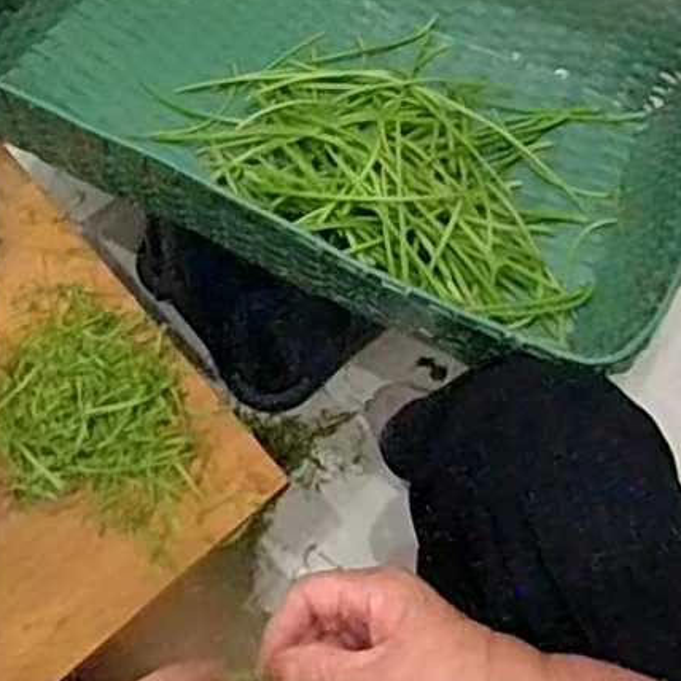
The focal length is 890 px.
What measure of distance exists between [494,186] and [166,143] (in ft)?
0.99

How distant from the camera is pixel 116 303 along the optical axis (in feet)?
2.27

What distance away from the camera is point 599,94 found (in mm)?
894

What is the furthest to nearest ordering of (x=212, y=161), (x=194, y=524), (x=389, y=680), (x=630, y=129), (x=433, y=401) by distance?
(x=630, y=129), (x=212, y=161), (x=194, y=524), (x=433, y=401), (x=389, y=680)

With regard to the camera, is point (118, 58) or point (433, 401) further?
point (118, 58)

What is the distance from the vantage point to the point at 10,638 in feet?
1.93

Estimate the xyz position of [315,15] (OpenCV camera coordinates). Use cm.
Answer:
(-2.6, -34.8, 91.4)

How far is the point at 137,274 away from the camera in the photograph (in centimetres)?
100.4

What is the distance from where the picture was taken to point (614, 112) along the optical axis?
2.935ft

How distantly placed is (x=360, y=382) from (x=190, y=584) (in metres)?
0.26

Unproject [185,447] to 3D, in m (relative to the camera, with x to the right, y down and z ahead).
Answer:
(-0.110, 0.073, 0.644)

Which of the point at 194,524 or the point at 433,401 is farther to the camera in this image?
the point at 194,524

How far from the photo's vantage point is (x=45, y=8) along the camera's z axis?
84.0 cm

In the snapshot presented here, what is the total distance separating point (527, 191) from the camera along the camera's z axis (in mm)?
816

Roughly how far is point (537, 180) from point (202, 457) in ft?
1.32

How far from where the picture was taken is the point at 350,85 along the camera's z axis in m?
0.83

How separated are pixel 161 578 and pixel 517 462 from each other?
0.798ft

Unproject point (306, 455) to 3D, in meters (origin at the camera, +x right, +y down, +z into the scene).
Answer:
(-0.036, 0.111, 0.925)

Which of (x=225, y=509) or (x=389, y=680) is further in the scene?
(x=225, y=509)

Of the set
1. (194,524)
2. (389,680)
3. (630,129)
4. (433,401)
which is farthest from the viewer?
(630,129)

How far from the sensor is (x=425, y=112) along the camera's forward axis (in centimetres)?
82.0

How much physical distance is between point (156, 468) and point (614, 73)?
586mm

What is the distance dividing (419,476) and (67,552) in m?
0.24
